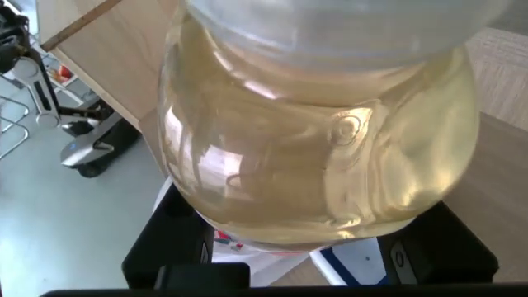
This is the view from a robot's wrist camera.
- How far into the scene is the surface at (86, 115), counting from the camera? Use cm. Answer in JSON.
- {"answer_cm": 179}
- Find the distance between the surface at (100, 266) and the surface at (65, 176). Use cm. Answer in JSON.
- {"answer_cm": 89}
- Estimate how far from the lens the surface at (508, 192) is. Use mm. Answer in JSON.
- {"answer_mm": 342}
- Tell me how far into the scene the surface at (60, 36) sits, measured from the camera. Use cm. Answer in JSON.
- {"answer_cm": 53}
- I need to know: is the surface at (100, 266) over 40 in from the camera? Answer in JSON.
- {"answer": true}
